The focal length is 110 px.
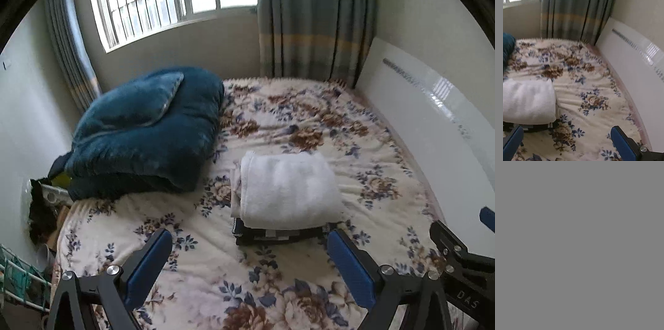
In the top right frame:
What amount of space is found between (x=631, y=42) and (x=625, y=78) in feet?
1.068

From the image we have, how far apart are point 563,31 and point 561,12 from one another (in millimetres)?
261

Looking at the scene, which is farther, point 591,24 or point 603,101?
point 591,24

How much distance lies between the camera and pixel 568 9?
3.435 feet

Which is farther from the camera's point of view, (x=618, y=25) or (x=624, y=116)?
(x=618, y=25)

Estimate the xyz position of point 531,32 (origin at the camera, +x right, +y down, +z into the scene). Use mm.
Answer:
(-666, -686, 1191)

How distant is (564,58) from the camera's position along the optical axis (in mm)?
846

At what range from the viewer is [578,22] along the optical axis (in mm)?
1201

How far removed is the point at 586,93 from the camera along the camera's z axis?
644 mm

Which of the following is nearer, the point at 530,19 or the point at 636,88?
the point at 636,88

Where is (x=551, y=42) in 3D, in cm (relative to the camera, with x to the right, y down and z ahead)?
(-31.9, -41.9, 103.0)

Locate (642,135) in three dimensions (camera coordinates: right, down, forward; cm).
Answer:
(43.8, 36.1, 58.2)

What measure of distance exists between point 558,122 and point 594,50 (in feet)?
2.964

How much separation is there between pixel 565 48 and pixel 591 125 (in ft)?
2.476

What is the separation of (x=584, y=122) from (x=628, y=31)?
85.3 centimetres

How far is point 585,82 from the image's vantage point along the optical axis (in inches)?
28.14

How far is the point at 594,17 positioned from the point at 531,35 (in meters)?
0.879

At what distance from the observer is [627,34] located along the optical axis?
834 millimetres

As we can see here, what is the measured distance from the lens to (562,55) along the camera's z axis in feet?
2.861

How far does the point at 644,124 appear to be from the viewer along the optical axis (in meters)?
0.630

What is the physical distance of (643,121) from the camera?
64.2cm
